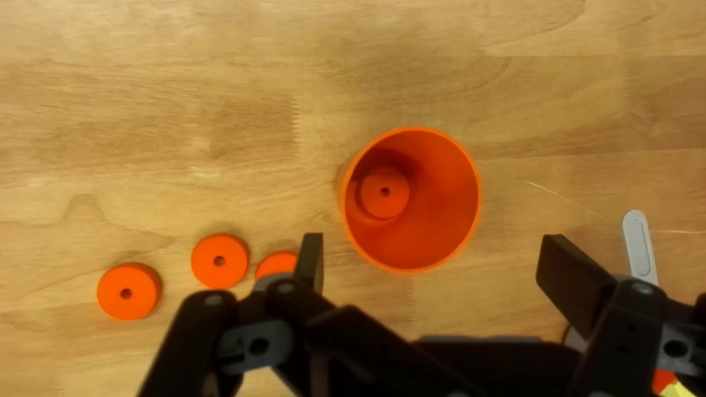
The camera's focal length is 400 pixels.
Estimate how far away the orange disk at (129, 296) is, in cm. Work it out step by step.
Actual span ≈ 3.7 cm
Endpoints: (129, 263), (129, 320)
Apparent span = 320 − 263 = 57 px
Depth = focal length × actual span / apparent span = 400 × 3.7 / 57 = 26.0 cm
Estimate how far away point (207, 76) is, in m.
0.26
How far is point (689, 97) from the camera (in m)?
0.34
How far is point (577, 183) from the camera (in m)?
0.33
